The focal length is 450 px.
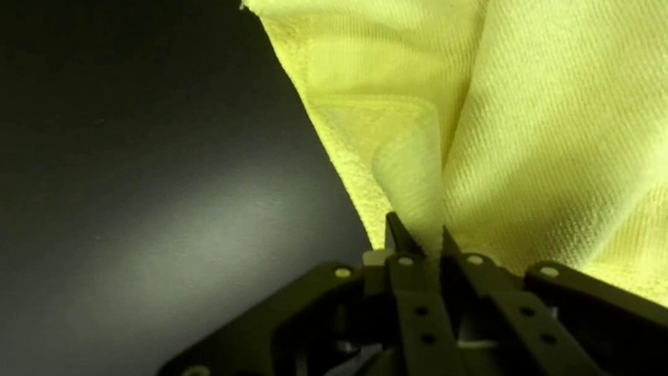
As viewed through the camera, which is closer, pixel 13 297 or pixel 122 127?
pixel 122 127

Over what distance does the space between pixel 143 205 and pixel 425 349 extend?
23.0 centimetres

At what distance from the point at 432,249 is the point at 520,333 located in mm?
58

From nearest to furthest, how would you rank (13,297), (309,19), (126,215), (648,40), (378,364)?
(378,364) < (648,40) < (309,19) < (126,215) < (13,297)

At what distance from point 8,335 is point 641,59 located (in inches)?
16.42

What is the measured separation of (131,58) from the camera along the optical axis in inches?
9.41

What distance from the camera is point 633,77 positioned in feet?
0.509

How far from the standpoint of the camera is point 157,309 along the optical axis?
28.5 cm

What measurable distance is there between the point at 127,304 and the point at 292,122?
169 millimetres

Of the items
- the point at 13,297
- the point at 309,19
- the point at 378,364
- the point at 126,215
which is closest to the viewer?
the point at 378,364

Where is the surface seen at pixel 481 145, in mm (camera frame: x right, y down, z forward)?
(55, -16, 166)

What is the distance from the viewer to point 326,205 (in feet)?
0.762

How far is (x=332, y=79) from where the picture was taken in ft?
0.636

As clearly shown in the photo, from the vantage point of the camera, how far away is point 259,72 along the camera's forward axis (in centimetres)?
23.2

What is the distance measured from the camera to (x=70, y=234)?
291 mm

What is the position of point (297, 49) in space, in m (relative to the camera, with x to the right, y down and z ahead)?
(-0.016, -0.061, 0.197)

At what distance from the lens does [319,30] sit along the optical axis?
19.2 cm

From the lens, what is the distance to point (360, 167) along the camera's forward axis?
0.188 meters

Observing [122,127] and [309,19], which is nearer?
[309,19]

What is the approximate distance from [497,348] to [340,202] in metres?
0.139

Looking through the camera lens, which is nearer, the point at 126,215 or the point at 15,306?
the point at 126,215

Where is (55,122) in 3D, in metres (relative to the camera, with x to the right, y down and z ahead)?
(-0.162, -0.038, 0.260)

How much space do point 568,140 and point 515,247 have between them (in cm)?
4.3
